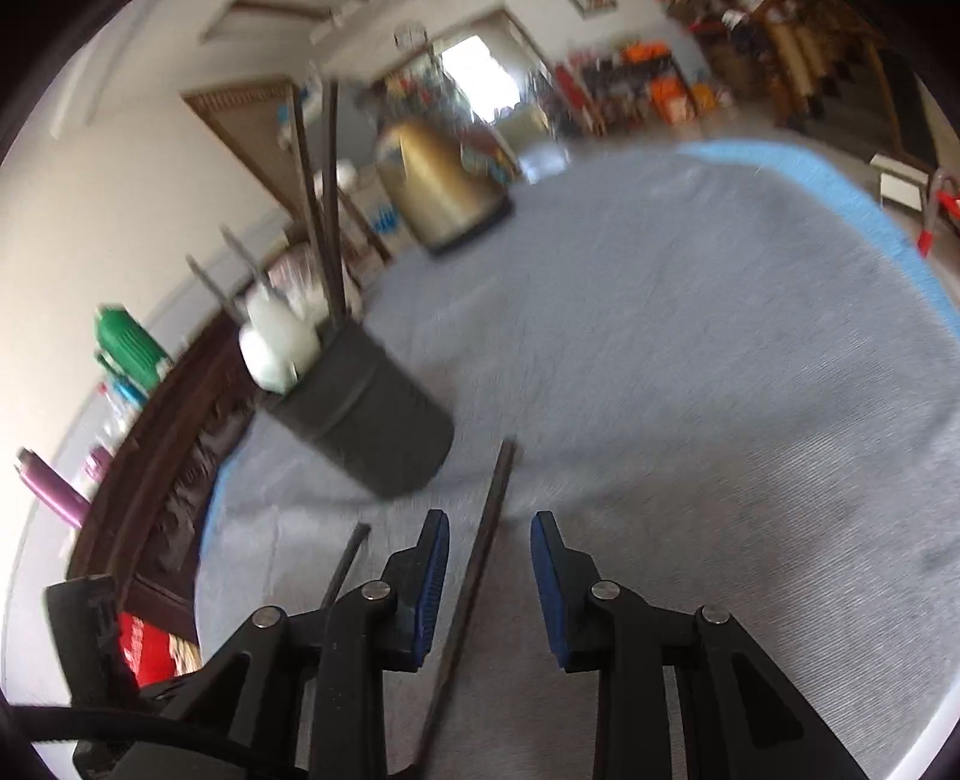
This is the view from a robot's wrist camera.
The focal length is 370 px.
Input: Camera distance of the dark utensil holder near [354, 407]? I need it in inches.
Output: Maybe 6.5in.
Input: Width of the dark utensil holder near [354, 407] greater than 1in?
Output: yes
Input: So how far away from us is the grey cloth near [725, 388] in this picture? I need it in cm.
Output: Looks like 13.4cm.
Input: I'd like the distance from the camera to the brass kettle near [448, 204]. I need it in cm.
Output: Maybe 38.1cm.
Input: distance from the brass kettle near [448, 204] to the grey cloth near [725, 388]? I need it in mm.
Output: My estimate is 377mm.
